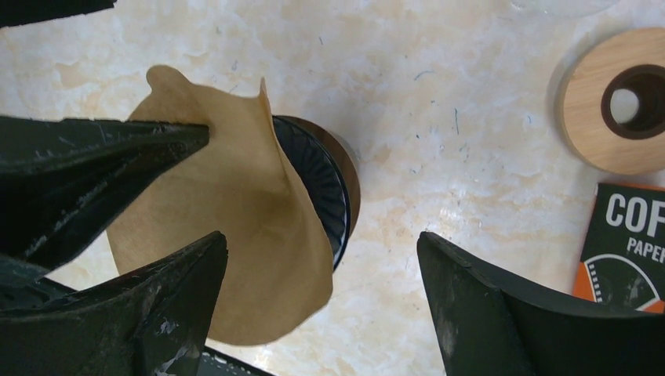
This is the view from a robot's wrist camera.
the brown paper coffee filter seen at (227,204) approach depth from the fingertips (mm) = 24
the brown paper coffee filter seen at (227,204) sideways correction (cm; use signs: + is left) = 4.9
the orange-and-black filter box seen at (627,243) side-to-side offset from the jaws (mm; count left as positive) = -244
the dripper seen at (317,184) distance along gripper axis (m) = 0.023
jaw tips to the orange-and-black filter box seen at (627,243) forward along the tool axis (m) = 0.062
